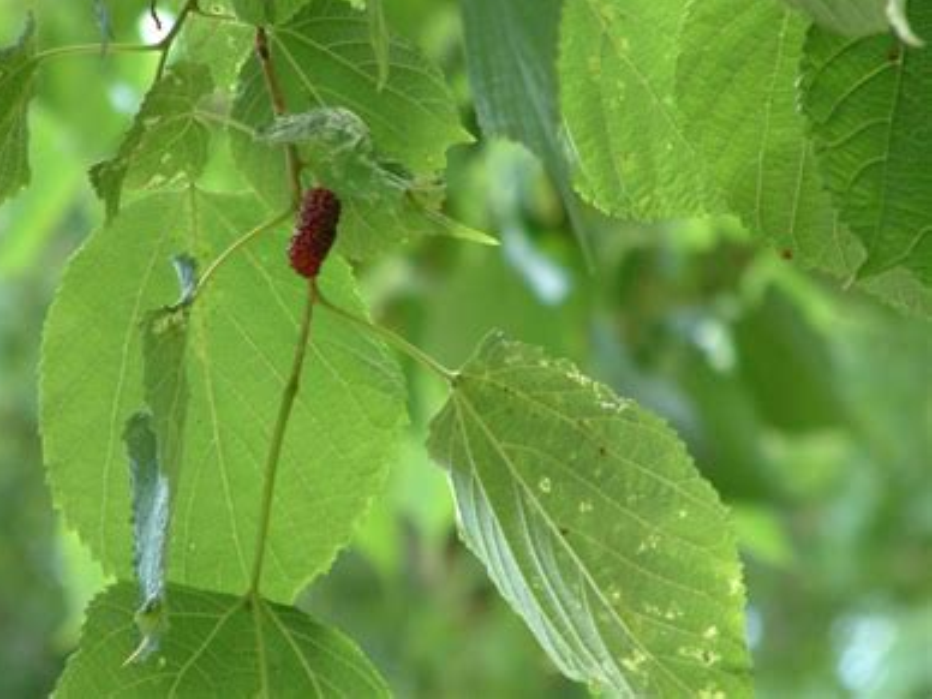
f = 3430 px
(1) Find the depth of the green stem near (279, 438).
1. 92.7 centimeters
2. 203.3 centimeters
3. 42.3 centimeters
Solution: 1.
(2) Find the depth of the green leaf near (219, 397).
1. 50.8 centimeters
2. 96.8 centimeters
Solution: 2.
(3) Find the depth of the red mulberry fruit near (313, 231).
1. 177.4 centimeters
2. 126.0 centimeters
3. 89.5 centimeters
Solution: 3.
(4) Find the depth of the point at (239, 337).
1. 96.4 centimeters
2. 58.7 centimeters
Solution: 1.
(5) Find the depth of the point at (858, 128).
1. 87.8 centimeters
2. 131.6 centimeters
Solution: 1.
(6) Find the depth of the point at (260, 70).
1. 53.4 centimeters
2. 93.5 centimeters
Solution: 2.
